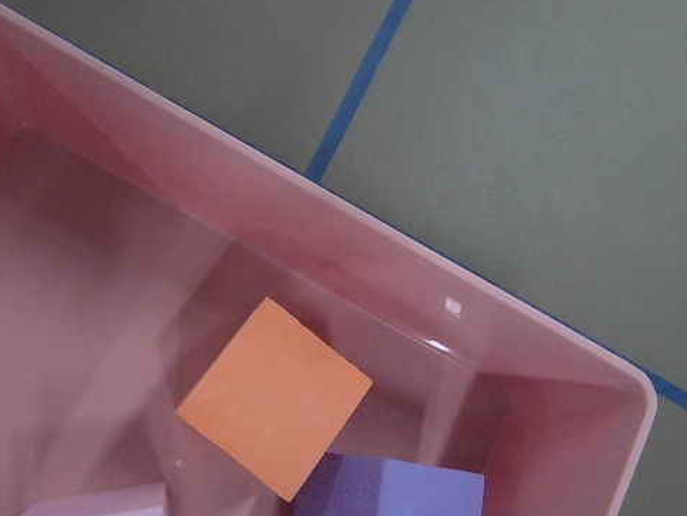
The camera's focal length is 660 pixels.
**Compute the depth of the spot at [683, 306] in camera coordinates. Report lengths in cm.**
41.4 centimetres

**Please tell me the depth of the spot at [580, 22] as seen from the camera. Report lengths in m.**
0.433 metres

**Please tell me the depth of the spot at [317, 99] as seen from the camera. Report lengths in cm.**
38.0 centimetres

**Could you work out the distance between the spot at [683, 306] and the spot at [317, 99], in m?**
0.256 metres

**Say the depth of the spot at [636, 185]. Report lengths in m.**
0.421 metres

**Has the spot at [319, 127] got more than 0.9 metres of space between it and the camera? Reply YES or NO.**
NO

